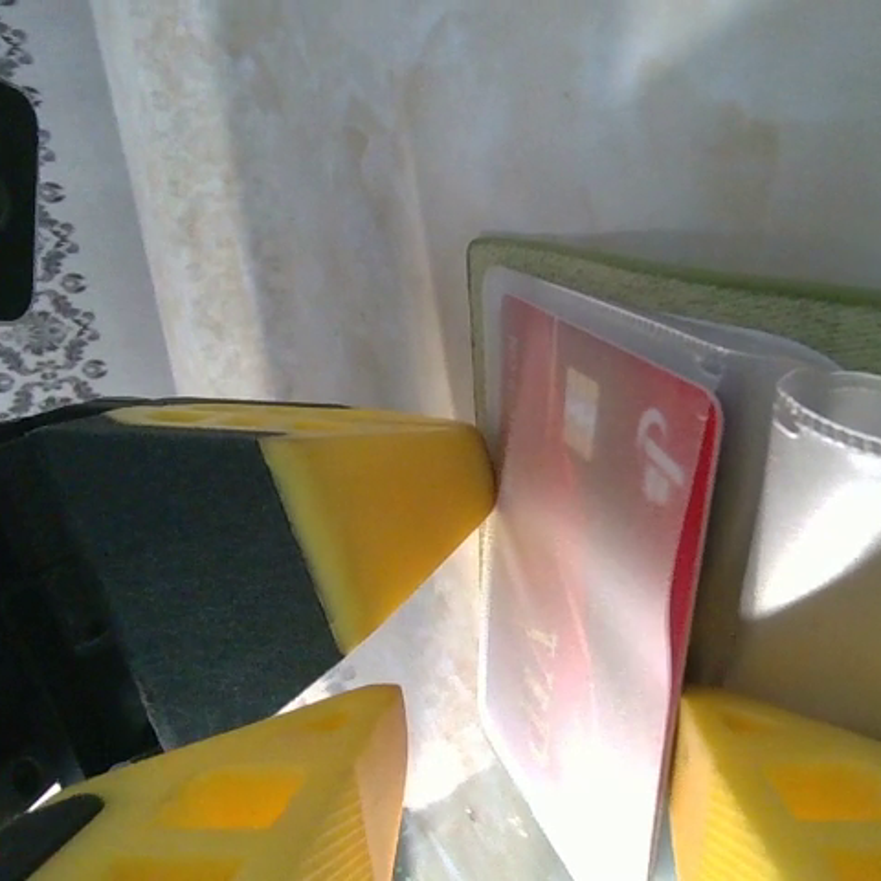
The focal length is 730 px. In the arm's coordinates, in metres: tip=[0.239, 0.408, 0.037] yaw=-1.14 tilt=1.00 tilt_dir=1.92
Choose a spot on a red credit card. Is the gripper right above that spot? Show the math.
Red credit card: pixel (610, 439)
Spot straight below the gripper: (624, 679)
Gap right in the image: about -0.008 m
Gap up in the image: about 0.033 m
Image right, in the arm's axes = (cos(yaw), sin(yaw)) = (cos(-1.14), sin(-1.14)) = (0.418, -0.909)
Image up, in the arm's axes = (-sin(yaw), cos(yaw)) = (0.909, 0.418)
Move = gap right * image right + gap up * image up = -0.008 * (0.418, -0.909) + 0.033 * (0.909, 0.418) = (0.027, 0.021) m
New position = tip + move = (0.239, 0.408) + (0.027, 0.021) = (0.266, 0.429) m
Length of the move = sqrt(0.027^2 + 0.021^2) = 0.034 m
Lined up (within 0.02 m)? 0.034 >= 0.02, so no
